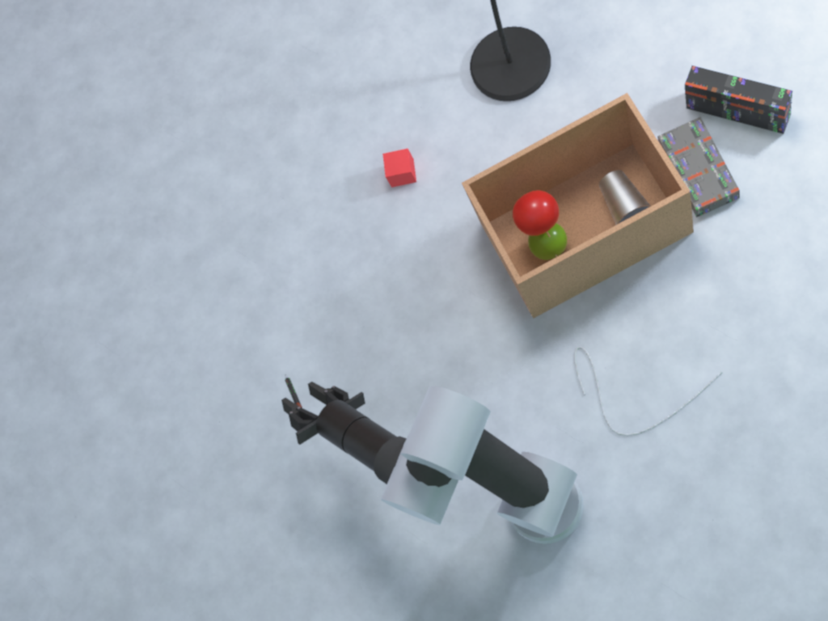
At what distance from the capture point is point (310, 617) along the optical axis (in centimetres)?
217.9

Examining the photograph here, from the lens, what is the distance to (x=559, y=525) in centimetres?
210.0

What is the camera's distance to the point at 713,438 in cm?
212.5

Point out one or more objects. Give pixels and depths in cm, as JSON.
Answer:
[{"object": "box", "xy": [699, 166], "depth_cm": 223.9}]

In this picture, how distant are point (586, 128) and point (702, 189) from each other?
220mm

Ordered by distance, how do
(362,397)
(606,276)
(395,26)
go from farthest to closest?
(395,26) > (606,276) > (362,397)

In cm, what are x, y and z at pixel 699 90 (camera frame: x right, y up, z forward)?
(46.9, 36.2, 222.8)

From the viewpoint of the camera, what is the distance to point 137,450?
7.678ft

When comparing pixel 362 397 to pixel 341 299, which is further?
pixel 341 299

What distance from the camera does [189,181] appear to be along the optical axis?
8.163 feet

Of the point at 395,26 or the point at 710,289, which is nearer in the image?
the point at 710,289

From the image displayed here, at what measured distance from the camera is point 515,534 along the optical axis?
214.7cm

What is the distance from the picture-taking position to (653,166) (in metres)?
2.227

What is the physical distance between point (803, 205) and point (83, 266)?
50.02 inches

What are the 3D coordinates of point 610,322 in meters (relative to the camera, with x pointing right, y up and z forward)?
(0.321, -0.019, 2.223)

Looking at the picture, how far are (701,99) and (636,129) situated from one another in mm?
144

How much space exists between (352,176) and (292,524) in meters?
0.624

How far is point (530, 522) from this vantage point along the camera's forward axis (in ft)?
6.583
